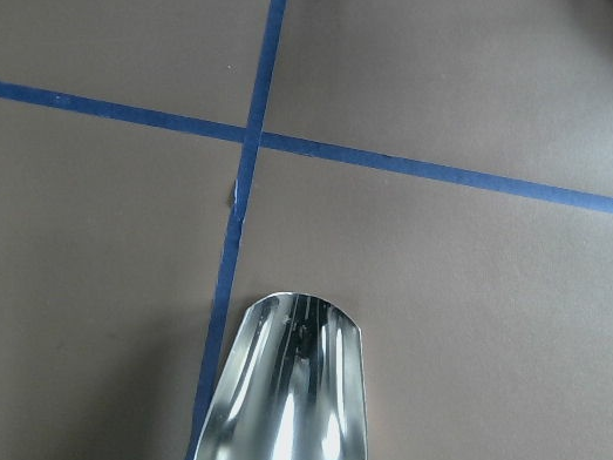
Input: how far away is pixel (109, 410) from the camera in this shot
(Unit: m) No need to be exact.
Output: The camera is 0.33 meters from pixel (109, 410).
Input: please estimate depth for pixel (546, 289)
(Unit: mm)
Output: The depth is 363 millimeters.
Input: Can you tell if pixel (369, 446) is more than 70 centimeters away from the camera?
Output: no
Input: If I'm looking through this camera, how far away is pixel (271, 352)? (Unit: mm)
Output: Roughly 322 millimeters from the viewpoint.
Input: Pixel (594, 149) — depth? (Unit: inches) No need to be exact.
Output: Maybe 15 inches.
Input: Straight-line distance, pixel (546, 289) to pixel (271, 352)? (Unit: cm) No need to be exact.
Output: Roughly 19 centimeters in a straight line.
